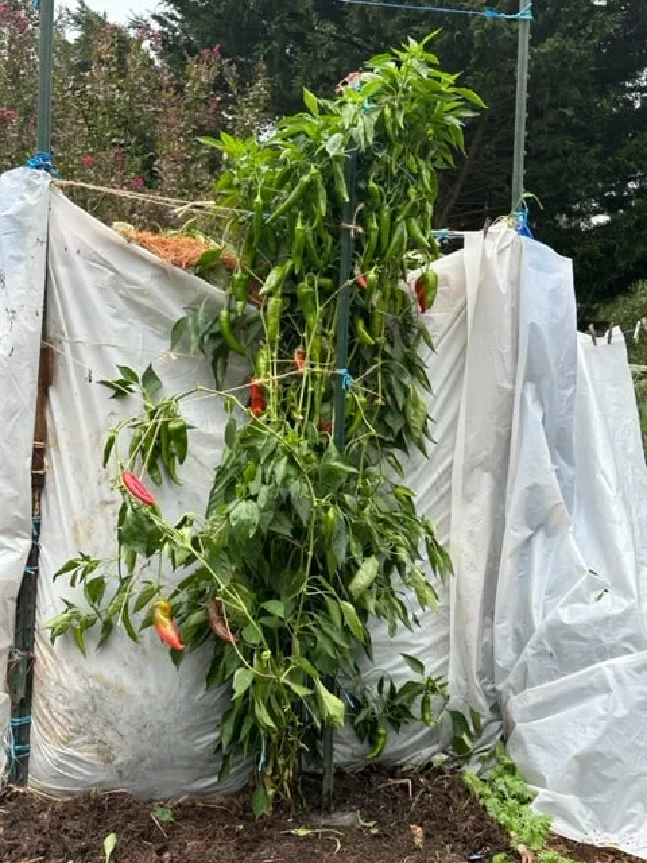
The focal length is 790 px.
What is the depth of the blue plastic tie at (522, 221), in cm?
286.5
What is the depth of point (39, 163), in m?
2.377
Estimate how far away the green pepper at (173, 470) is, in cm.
237.1
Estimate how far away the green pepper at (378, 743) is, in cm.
256.2
